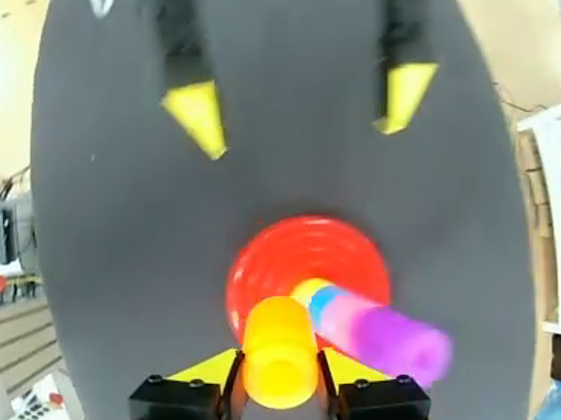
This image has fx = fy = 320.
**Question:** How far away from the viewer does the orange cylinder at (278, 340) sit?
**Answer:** Estimated at 98 millimetres.

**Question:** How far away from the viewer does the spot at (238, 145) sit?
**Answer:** Estimated at 339 millimetres.

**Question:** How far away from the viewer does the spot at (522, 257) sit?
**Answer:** Estimated at 393 millimetres.

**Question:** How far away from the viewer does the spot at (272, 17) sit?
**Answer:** Estimated at 363 millimetres.

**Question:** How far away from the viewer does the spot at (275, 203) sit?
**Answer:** Estimated at 339 millimetres.

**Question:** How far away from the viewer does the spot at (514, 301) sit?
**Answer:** Estimated at 384 millimetres.

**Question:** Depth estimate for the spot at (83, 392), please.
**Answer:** It's 281 millimetres away.

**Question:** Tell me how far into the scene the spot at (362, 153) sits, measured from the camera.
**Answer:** Approximately 361 millimetres.

